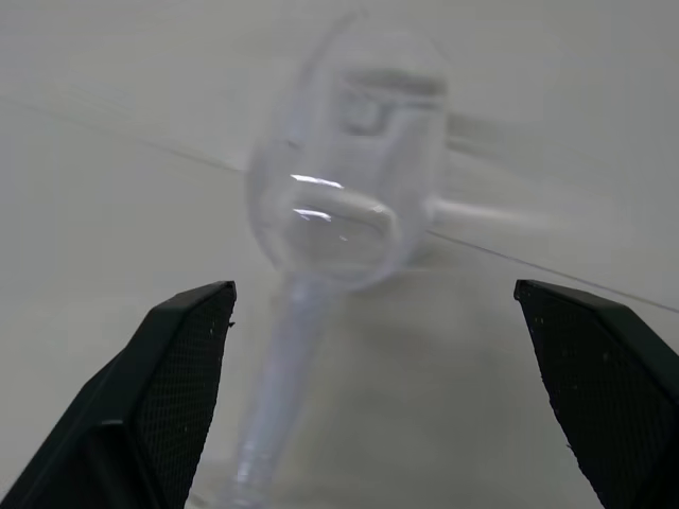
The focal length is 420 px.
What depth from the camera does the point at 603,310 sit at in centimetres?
7.3

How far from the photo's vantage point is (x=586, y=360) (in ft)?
0.243

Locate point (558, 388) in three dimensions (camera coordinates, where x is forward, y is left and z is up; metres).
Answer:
(0.082, -0.045, -0.027)

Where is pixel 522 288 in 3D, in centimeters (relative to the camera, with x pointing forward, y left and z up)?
(10.0, -4.5, -0.8)

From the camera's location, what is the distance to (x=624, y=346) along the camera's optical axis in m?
0.065

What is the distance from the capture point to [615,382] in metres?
0.066

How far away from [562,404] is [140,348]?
7.8cm

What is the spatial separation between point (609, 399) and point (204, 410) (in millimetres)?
71

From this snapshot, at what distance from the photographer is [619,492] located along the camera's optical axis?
6.5 cm

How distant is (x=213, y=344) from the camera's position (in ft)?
0.284

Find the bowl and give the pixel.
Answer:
[351,181]

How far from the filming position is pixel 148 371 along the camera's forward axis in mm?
61

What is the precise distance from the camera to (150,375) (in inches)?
2.38

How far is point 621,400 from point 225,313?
0.253 ft
